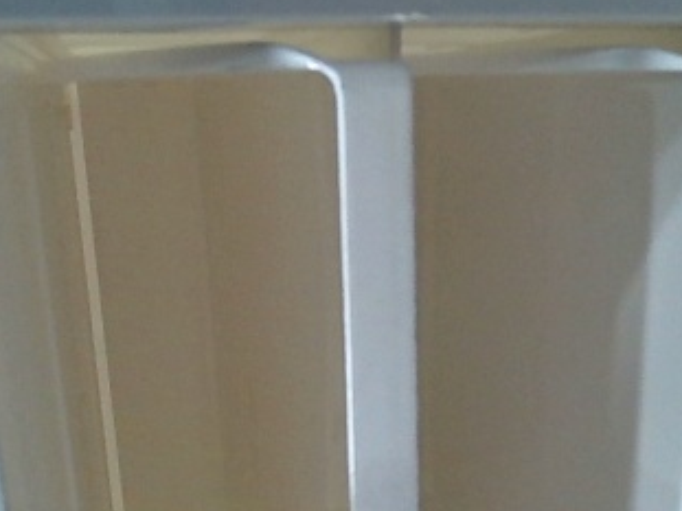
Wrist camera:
I'd like the distance from the camera to the drawer at 376,435. [centimeters] -> Roughly 14.1 centimeters.
What's the camera depth reading for the spot at 347,477 in centimeters? -> 14.9 centimeters, roughly.
how far is the spot at 582,483 from the drawer at 376,435 in real life
[centimeters] -> That's roughly 9.8 centimeters.
If you stretched a string from the spot at 20,268 straight to the spot at 672,466, how long would it be in centimeters? -> Just about 13.1 centimeters.
Could you figure out which of the spot at 321,106 and the spot at 672,466 is farther away? -> My answer is the spot at 672,466.
Seen from the camera, which is farther off, the spot at 20,268 or the spot at 582,483? -> The spot at 582,483 is further.
Estimate the camera's range to the spot at 487,60. [centimeters] -> I'd say 14.8 centimeters.
